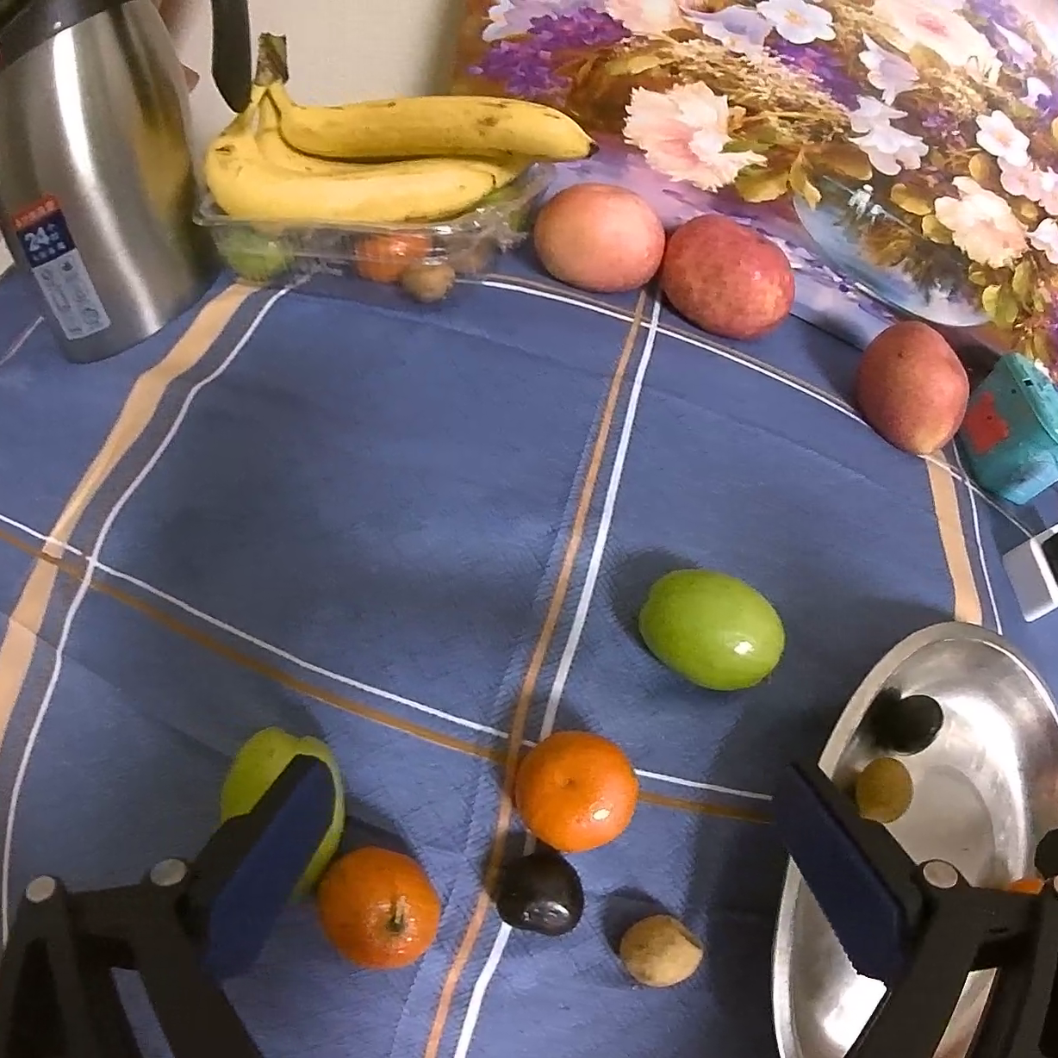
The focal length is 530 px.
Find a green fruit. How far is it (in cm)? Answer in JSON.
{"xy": [709, 625], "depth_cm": 16.1}
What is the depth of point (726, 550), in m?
0.21
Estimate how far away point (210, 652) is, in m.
0.16
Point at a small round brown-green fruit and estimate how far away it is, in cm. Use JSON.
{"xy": [661, 953], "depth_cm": 13.2}
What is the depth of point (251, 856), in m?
0.07
